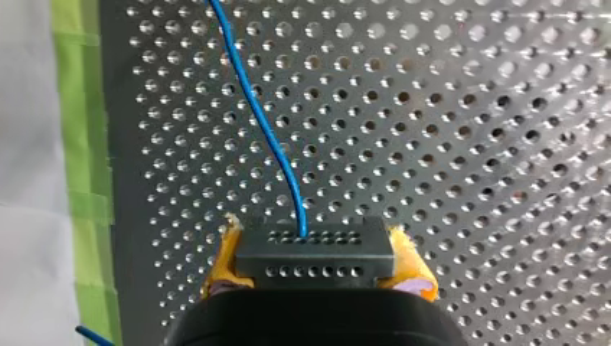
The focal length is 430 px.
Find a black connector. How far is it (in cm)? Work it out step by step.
Pixel: (314, 244)
Endpoints: (235, 252), (391, 252)
Size in the image = 391 - 235 = 156 px
Physical size: about 4.1 cm
Depth = focal length * physical size / size in the image = 430 * 4.1 / 156 = 11.3 cm
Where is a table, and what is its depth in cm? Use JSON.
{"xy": [467, 144], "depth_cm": 28.1}
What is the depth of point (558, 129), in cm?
26.6
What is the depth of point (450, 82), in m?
0.273
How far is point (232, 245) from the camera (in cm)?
12.5
